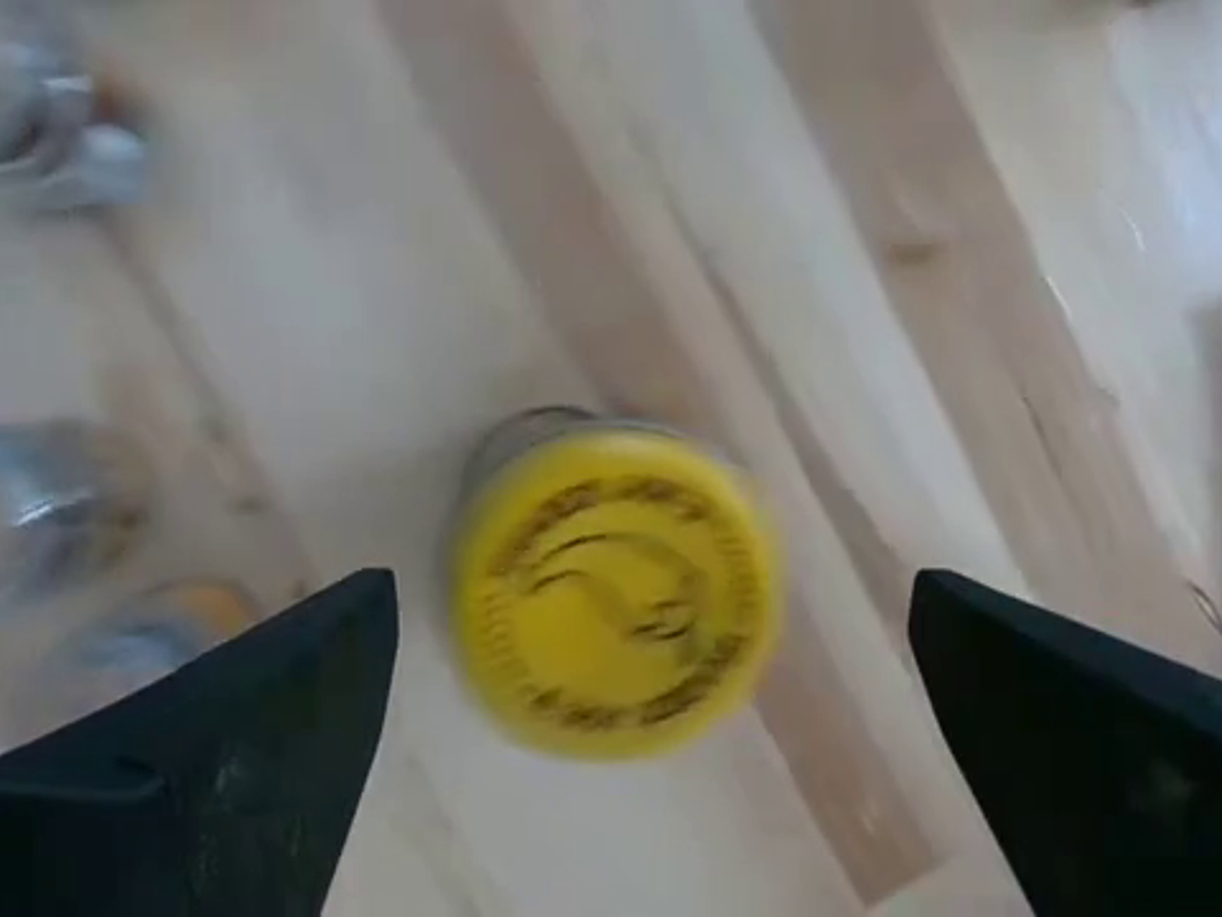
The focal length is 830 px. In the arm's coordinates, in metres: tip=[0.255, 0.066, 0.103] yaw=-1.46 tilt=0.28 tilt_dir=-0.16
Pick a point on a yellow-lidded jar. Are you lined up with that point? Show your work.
Yellow-lidded jar: at (612, 587)
Spot straight below the gripper: (650, 591)
Gap right in the image: about -0.006 m
Gap up in the image: about 0.001 m
Image right, in the arm's axes = (cos(yaw), sin(yaw)) = (cos(-1.46), sin(-1.46)) = (0.111, -0.994)
Image up, in the arm's axes = (-sin(yaw), cos(yaw)) = (0.994, 0.111)
Move = gap right * image right + gap up * image up = -0.006 * (0.111, -0.994) + 0.001 * (0.994, 0.111) = (0.000, 0.006) m
New position = tip + move = (0.255, 0.066) + (0.000, 0.006) = (0.255, 0.072) m
Distance to move = sqrt(0.000^2 + 0.006^2) = 0.006 m
Lined up (within 0.02 m)? 0.006 < 0.02, so yes
